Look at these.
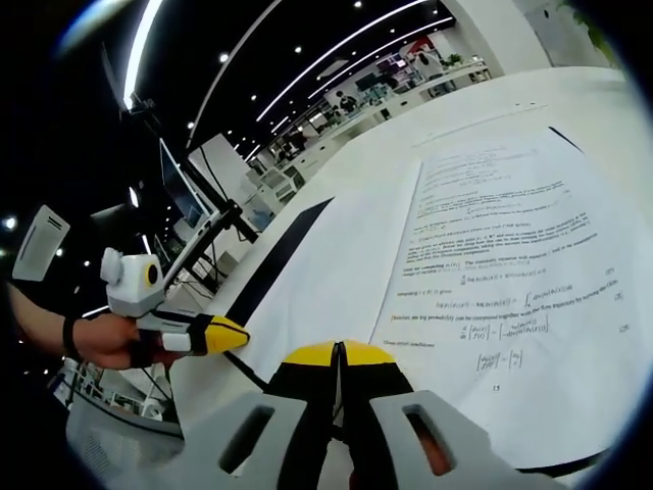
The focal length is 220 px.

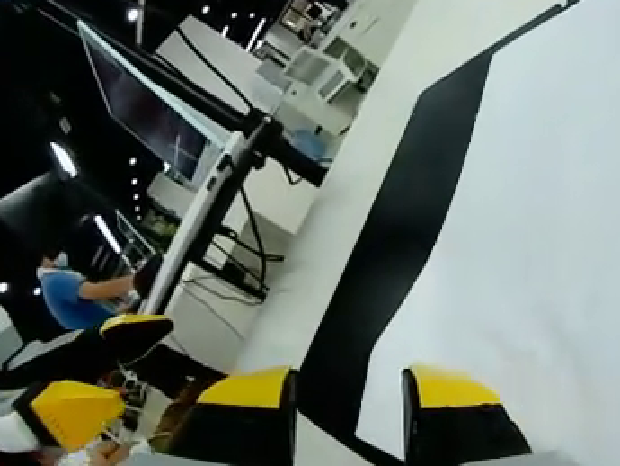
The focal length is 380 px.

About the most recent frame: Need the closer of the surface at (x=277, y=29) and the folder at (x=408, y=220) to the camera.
Of the folder at (x=408, y=220) and the surface at (x=277, y=29), the one nearer the lens is the folder at (x=408, y=220).
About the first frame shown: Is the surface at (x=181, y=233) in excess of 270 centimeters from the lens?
Yes
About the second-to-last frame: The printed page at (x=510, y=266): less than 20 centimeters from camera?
Yes
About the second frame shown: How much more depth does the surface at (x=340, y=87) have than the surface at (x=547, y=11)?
Depth-wise, the surface at (x=340, y=87) exceeds the surface at (x=547, y=11) by 279.8 centimeters.
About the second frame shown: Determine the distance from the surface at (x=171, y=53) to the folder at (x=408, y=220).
The real-world distance between the surface at (x=171, y=53) and the folder at (x=408, y=220) is approximately 485.2 centimeters.
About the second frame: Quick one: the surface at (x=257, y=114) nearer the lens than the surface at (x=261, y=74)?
Yes
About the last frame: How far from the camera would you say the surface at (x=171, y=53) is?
The camera sees the surface at (x=171, y=53) at a depth of 416.8 centimeters.
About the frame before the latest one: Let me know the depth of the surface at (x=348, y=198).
The picture puts the surface at (x=348, y=198) at a depth of 33.9 centimeters.
